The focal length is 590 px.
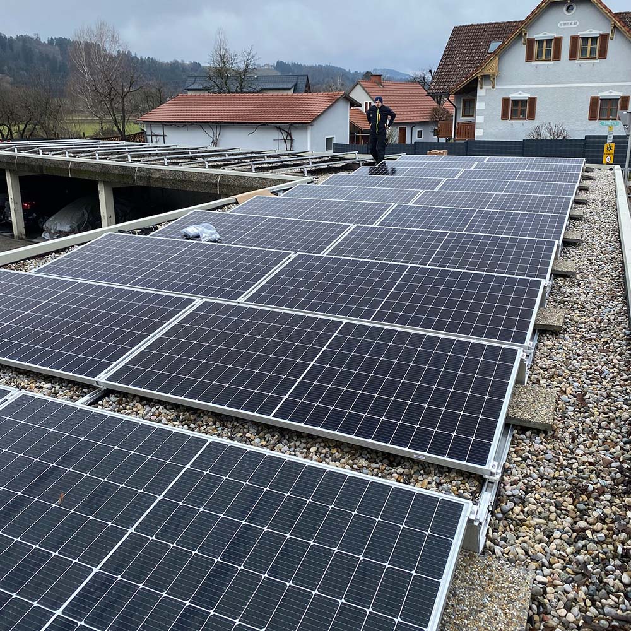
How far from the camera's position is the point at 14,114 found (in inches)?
2450

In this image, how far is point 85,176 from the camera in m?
27.0

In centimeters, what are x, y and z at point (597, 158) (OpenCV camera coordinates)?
(1641, -911, 3403)

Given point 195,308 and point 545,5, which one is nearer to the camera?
point 195,308

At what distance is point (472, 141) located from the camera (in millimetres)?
37750

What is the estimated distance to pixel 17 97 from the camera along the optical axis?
65.6m

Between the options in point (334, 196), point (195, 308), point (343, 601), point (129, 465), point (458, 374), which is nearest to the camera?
point (343, 601)

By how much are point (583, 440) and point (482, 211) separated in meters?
9.52

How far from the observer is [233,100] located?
158 ft

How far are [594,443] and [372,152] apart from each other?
19.1m

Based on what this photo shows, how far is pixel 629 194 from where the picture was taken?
93.0 feet

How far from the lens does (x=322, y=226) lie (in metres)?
13.8

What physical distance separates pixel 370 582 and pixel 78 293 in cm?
736

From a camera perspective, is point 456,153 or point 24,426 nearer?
point 24,426

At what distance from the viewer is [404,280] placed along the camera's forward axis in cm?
986

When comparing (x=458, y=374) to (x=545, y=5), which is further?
(x=545, y=5)

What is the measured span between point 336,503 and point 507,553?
1.67 meters

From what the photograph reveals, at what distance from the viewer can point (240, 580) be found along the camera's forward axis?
4383 millimetres

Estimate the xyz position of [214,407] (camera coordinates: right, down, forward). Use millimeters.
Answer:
(-1173, 1077, 6824)

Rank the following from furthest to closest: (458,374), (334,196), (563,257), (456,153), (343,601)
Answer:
(456,153) → (334,196) → (563,257) → (458,374) → (343,601)

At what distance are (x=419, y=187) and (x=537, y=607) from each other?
1570 centimetres

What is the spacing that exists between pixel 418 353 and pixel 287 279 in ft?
11.0

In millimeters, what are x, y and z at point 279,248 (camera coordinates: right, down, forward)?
(-732, -1366, 12016)
